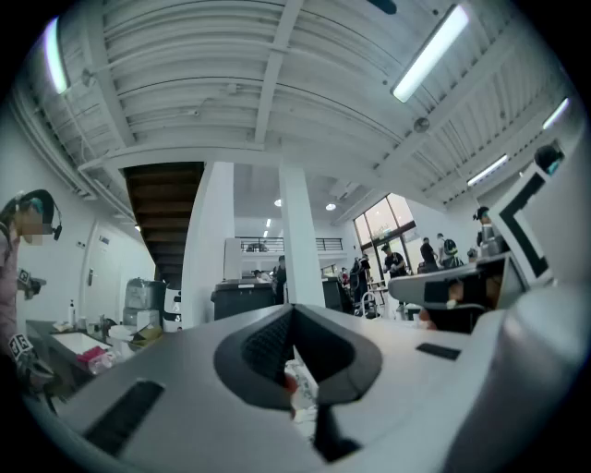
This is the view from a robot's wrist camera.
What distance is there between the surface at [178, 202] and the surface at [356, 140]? 265 cm
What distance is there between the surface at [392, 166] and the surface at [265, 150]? 188 cm
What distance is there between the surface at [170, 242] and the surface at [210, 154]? 169 cm
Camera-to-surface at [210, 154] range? 126 cm
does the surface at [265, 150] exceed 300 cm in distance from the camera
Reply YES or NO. NO
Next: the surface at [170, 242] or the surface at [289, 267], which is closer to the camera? The surface at [289, 267]
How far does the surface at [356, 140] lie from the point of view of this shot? 151 cm
